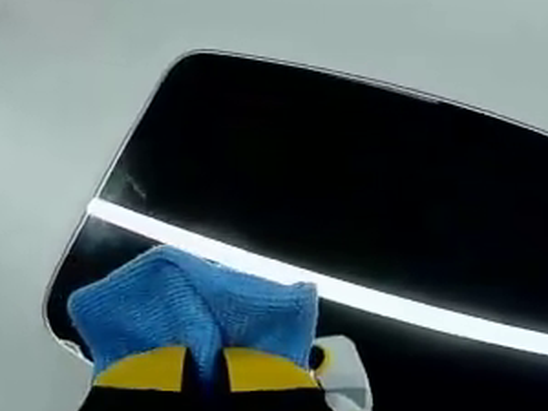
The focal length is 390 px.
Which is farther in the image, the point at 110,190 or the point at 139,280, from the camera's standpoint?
the point at 110,190

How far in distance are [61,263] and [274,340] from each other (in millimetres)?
106

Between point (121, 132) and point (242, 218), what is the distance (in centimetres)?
8.4

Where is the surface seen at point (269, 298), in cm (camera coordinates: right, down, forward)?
(-0.1, 2.7, 11.1)

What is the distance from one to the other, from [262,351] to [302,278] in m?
0.039

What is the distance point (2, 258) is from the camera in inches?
6.42

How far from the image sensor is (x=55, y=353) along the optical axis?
14.3cm

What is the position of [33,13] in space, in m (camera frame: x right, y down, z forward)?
(-0.196, -0.165, 0.250)

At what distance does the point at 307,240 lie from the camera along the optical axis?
0.490 ft

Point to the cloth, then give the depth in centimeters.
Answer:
(190, 300), 11.1 centimeters

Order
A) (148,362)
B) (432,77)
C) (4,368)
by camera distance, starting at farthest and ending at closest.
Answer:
(432,77) → (4,368) → (148,362)

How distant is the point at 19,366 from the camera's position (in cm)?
14.1

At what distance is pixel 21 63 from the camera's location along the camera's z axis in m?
0.223

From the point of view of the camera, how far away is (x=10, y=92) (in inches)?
8.33

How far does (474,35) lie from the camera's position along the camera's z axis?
0.189 metres

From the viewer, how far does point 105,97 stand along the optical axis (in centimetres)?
19.7

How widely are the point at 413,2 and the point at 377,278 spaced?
0.168 meters

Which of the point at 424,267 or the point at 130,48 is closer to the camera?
the point at 424,267
